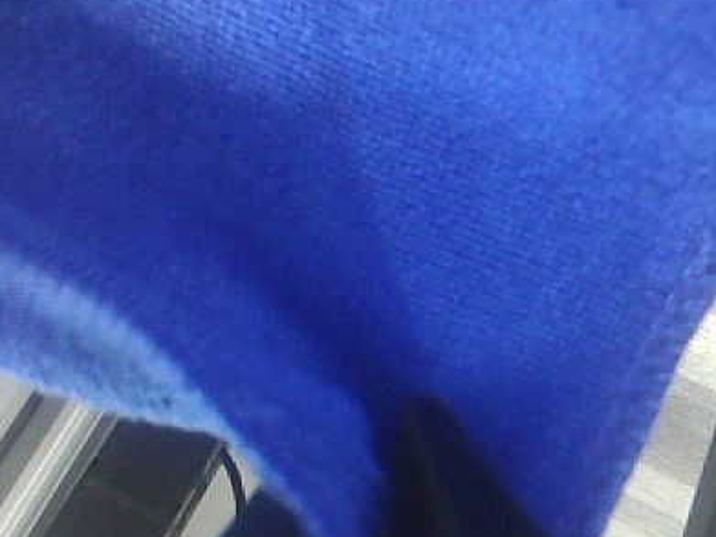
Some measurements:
Depth reading at the point at (319, 413)? Roughly is fine. Answer in a sentence.
The point at (319, 413) sits about 0.11 meters away.

Checking: how far is the point at (4, 411) from the point at (11, 534)? Roughly is fine. Answer in a sentence.
The distance is about 0.05 meters.

Camera distance of the point at (4, 411)? Roughly is fine. Tell me briefly.
Close to 0.37 meters.

Calculate the distance from the point at (319, 413) to the point at (429, 525). Roughly is fine. Tell me briefly.
Somewhere around 0.02 meters.

If you measured straight from the point at (303, 407) to the point at (299, 519) with a ruler, what would you get? Roughly is fine. Tell me briefly.
Around 0.02 meters, point to point.

Determine the additional camera distance of the point at (11, 534) over the point at (303, 407). Roughly is fine. Tell me briefly.
Looks like 0.26 meters.

